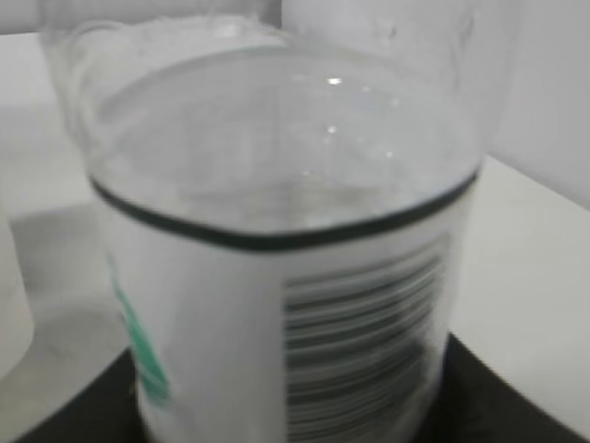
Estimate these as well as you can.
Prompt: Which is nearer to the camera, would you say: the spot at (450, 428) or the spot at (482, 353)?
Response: spot at (450, 428)

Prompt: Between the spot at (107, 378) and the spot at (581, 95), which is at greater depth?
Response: spot at (581, 95)

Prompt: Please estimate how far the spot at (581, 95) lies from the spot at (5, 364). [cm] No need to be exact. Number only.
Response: 33

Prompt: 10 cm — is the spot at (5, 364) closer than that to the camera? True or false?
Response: False

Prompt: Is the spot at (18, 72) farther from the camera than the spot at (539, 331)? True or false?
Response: True

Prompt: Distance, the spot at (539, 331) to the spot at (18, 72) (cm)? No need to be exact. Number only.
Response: 53

